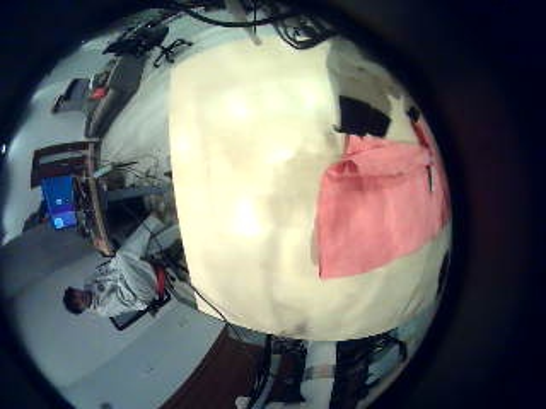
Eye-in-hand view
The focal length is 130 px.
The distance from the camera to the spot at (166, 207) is 1.25 meters.
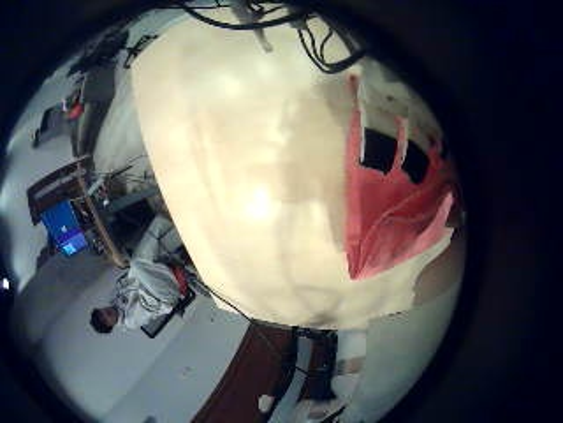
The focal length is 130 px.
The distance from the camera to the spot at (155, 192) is 0.95 meters.
